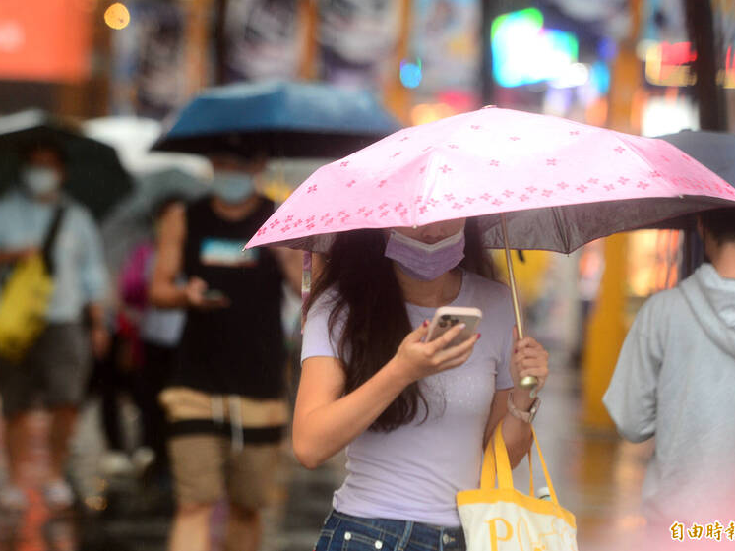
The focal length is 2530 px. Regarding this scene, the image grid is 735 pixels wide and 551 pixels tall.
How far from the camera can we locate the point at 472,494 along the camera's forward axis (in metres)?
5.82

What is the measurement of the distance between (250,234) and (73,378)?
4.95m

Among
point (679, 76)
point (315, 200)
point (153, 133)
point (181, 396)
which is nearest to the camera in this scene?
point (315, 200)

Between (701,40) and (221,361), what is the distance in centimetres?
260

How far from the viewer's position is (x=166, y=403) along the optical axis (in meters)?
10.6

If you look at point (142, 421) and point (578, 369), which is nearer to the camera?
point (142, 421)

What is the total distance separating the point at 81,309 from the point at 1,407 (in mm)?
984

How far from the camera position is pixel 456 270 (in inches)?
257

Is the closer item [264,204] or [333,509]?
[333,509]

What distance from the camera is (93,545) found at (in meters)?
14.0

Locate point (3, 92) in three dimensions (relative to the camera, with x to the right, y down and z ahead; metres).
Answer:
(-5.83, -2.92, 40.49)

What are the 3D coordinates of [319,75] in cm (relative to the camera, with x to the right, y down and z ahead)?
(-62, -258, 3259)

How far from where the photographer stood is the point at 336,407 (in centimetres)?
563

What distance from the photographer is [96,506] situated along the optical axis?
16.2 meters

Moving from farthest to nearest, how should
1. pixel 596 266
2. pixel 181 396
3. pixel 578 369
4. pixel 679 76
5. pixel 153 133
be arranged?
1. pixel 596 266
2. pixel 578 369
3. pixel 153 133
4. pixel 679 76
5. pixel 181 396

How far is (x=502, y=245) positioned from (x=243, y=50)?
948 inches

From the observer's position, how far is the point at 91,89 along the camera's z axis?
42212 millimetres

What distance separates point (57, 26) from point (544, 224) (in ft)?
69.5

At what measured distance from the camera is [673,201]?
6716 millimetres

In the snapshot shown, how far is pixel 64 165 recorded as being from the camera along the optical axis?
643 inches

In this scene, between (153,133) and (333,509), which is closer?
(333,509)

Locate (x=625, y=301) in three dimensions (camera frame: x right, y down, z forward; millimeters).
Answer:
(2607, 264, 25582)

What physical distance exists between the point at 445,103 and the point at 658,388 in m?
56.6
